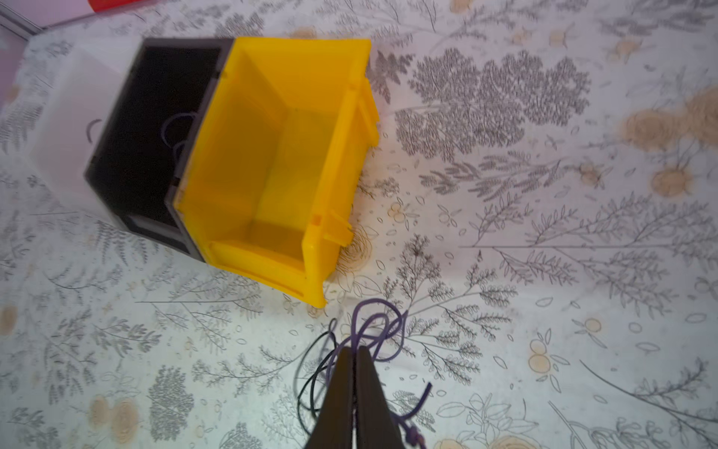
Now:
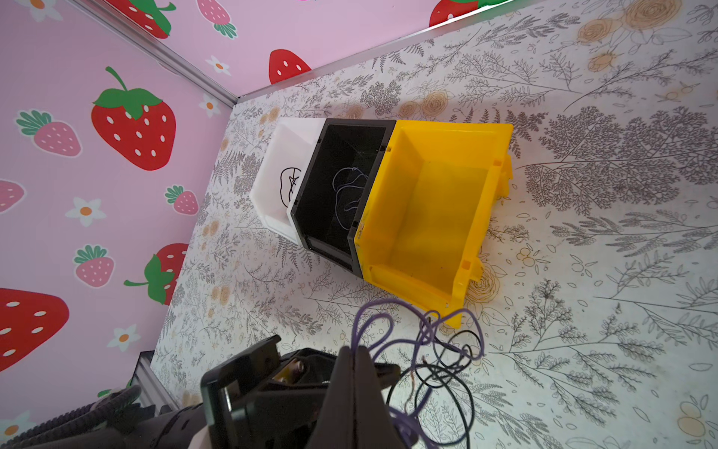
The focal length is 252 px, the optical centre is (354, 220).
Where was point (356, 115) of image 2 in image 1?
hidden
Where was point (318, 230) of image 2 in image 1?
[146, 204]
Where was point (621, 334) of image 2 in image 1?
[482, 282]
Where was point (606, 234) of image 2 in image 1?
[468, 180]
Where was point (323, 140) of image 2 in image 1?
[139, 68]
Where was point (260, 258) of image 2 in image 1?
[69, 255]
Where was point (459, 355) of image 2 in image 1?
[330, 339]
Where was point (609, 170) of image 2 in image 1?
[469, 113]
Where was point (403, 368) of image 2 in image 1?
[266, 370]
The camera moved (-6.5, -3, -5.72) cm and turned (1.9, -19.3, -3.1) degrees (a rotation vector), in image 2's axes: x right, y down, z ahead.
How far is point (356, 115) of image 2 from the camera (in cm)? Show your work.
Match in image 1: hidden, so can't triangulate
Depth by eye ≈ 45.0 cm
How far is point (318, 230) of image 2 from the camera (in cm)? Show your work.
Match in image 1: (146, 204)
Lens distortion: small
Without the rotation = (146, 204) rotated by (-1.9, 19.3, 3.1) degrees = (262, 207)
Shift in x = 262 − 318 = -56 px
Pixels from centre = 262 − 354 = -92 px
Depth = (focal length × move right − pixels from centre × move ahead) / shift = (252 × (-6.5) − (-92) × (-5.72)) / (-56) = (-1638 − 526.24) / (-56) = -2164.24 / (-56) = 38.6 cm
